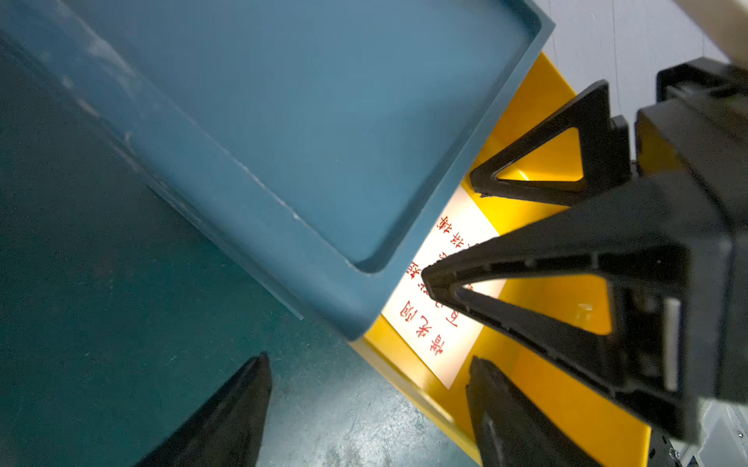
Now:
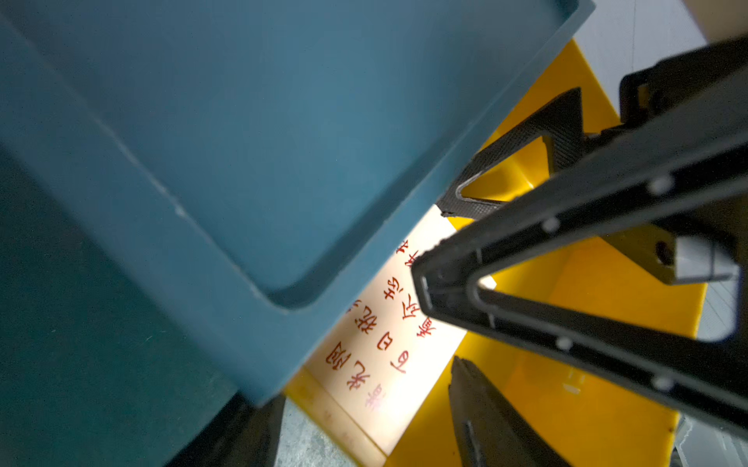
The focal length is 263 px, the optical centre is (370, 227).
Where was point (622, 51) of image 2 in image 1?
[610, 72]
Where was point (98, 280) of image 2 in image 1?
[134, 305]
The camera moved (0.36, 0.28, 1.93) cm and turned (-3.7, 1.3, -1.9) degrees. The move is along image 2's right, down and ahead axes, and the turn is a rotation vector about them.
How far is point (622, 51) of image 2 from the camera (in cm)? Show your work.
Same point in image 1: (610, 72)
Lens distortion: small, but non-square pixels can throw off triangulation
Depth ≈ 42.9 cm
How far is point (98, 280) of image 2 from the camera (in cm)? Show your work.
Same point in image 1: (134, 305)
Lens distortion: small
Without the rotation = (134, 305) rotated by (3.7, -1.3, 1.9) degrees = (125, 280)
Disparity in x = 125 - 98 = 27 px
Pixels from centre = 125 - 370 = -245 px
Depth = (focal length * move right - pixels from centre * move ahead) / disparity = (263 * 0.36 - (-245) * 1.93) / 27 = (94.68 - (-472.85)) / 27 = 567.53 / 27 = 21.0 cm
